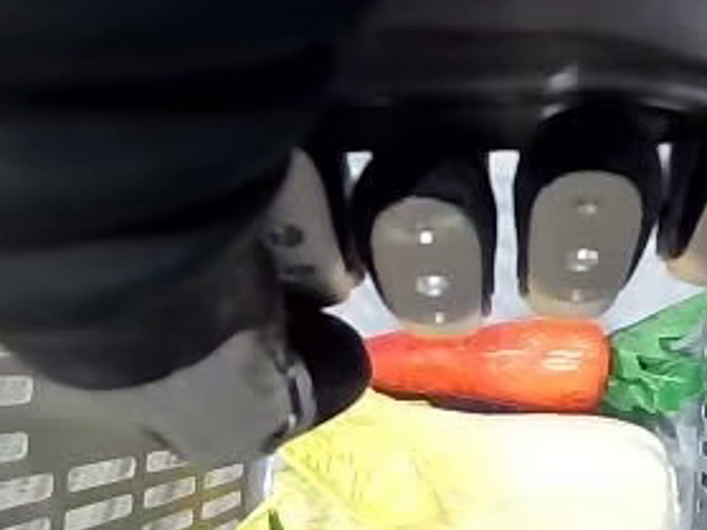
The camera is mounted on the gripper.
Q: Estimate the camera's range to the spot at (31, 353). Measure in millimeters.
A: 75 millimeters.
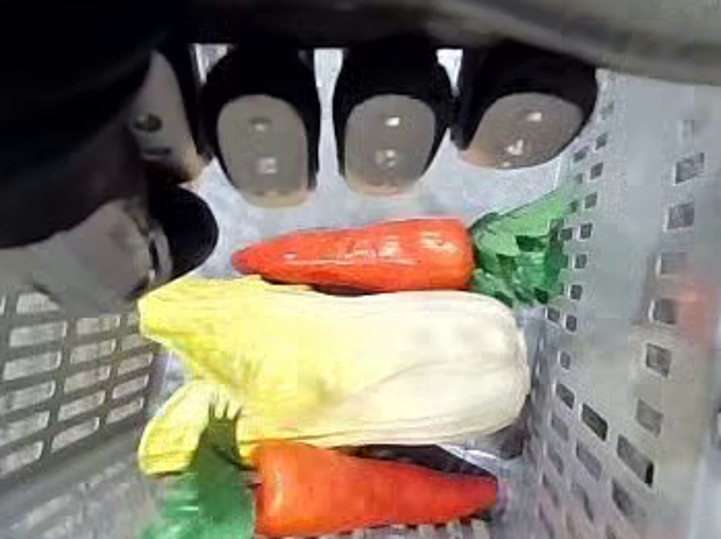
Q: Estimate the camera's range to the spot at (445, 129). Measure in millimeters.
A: 96 millimeters.
